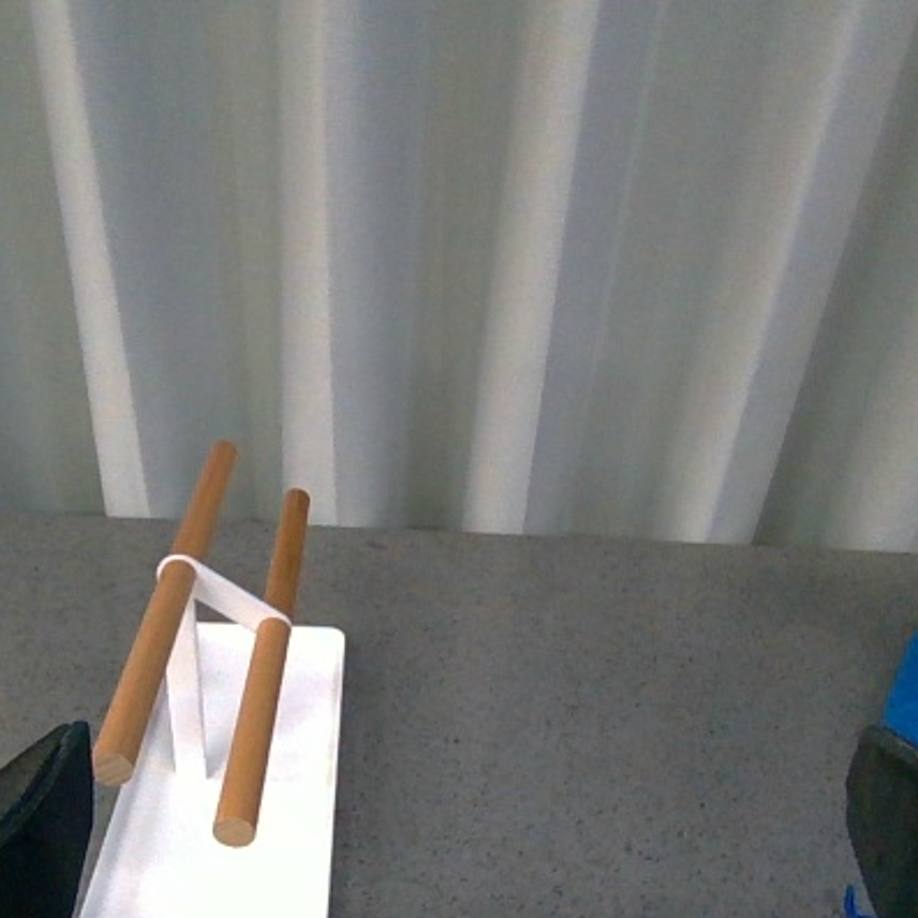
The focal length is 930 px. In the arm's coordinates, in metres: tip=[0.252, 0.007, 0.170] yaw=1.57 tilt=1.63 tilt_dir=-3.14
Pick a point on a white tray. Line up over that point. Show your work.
White tray: at (186, 914)
Where the gripper would land: below the picture
Error right in the picture ≈ -0.088 m
Error up in the picture ≈ 0.218 m
Picture right, in the arm's axes = (cos(yaw), sin(yaw)) = (cos(1.57), sin(1.57)) = (0.001, 1.000)
Picture up, in the arm's axes = (-sin(yaw), cos(yaw)) = (-1.000, 0.001)
Move = error right · picture right + error up · picture up = -0.088 · (0.001, 1.000) + 0.218 · (-1.000, 0.001) = (-0.218, -0.088) m
Target = tip + move = (0.252, 0.007) + (-0.218, -0.088) = (0.034, -0.081) m
Length of the move = √((-0.218)² + (-0.088)²) = 0.235 m
Already lined up (within 0.02 m)? 0.235 ≥ 0.02, so no
